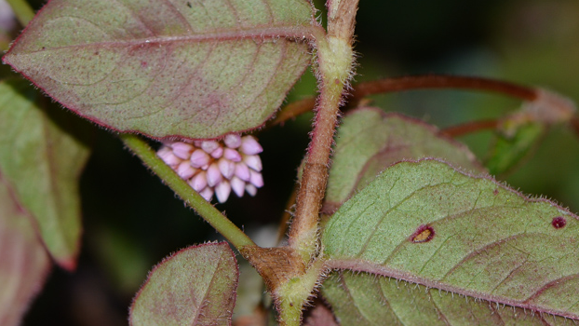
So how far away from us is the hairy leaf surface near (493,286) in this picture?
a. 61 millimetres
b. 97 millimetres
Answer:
b
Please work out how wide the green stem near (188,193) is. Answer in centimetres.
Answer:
0.1 centimetres.
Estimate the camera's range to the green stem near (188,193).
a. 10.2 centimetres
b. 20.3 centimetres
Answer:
a
